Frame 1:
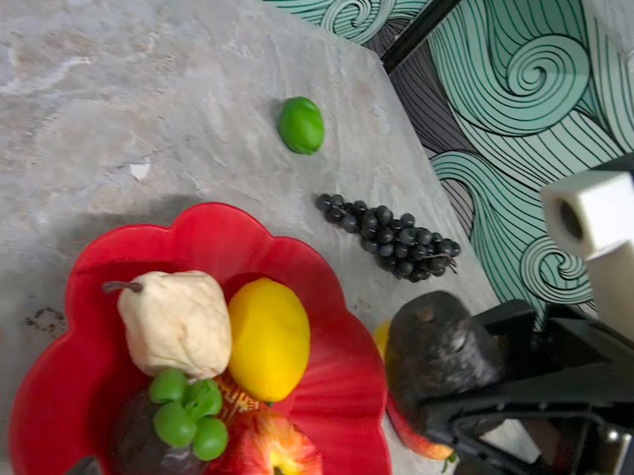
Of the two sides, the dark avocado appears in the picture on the right.
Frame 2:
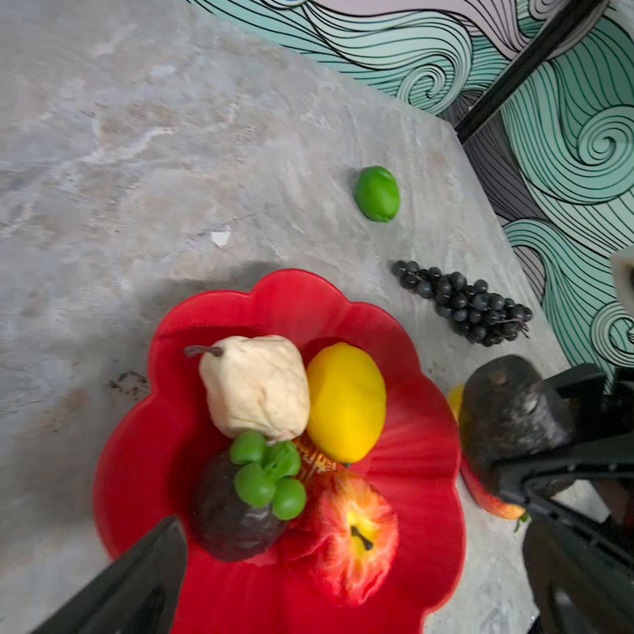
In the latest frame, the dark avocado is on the right.
